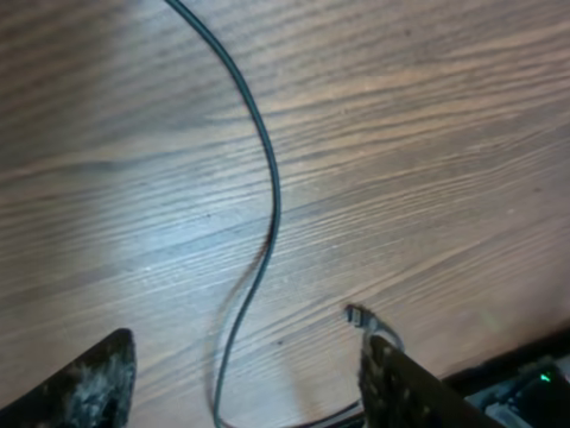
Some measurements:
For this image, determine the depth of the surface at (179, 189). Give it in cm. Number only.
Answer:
21.3
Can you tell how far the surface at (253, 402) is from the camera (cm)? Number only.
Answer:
35.1
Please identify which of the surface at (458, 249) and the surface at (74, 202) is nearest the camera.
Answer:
surface at (74, 202)
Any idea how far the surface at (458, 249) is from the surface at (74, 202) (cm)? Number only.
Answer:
29.2
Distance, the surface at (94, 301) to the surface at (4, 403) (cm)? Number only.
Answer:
10.9
